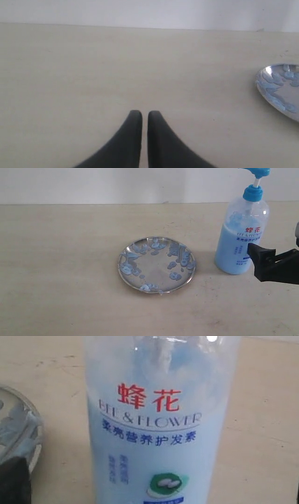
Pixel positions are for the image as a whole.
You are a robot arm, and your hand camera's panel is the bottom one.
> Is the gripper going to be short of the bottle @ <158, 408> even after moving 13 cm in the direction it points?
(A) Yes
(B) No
B
